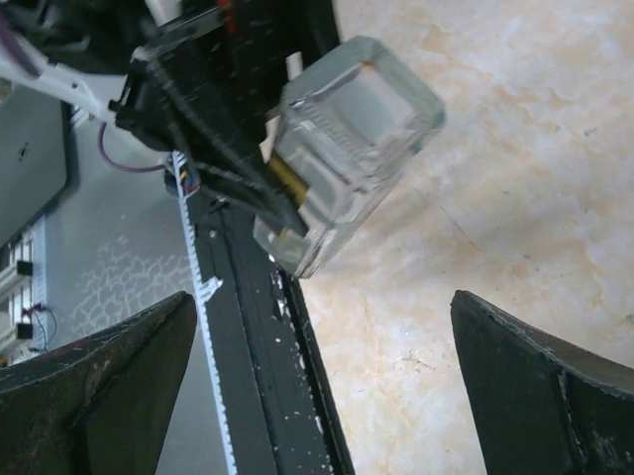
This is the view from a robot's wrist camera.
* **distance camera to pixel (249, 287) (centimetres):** 51
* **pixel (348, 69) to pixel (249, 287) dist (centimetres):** 36
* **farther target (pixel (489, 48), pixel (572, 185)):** pixel (489, 48)
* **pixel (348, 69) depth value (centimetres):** 19
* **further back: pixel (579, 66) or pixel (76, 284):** pixel (76, 284)
